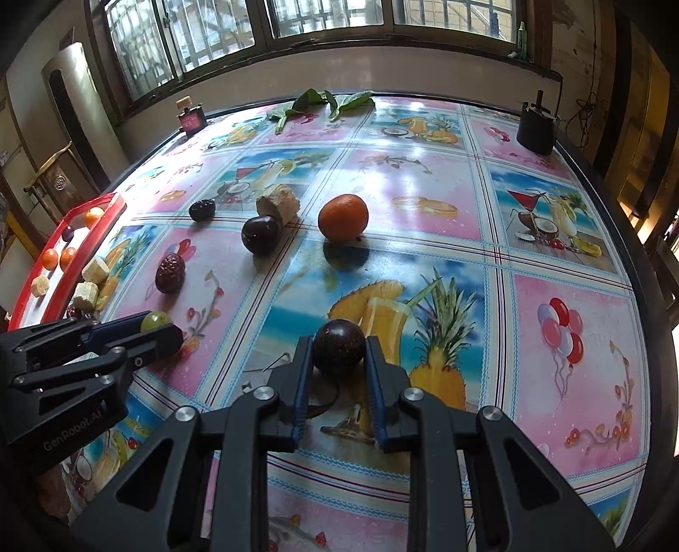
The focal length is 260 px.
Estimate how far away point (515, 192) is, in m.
0.194
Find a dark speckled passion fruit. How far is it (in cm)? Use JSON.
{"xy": [338, 340], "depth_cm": 11.1}
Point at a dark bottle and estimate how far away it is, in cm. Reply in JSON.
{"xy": [192, 117], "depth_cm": 42.6}
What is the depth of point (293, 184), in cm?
23.1
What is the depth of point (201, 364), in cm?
13.5
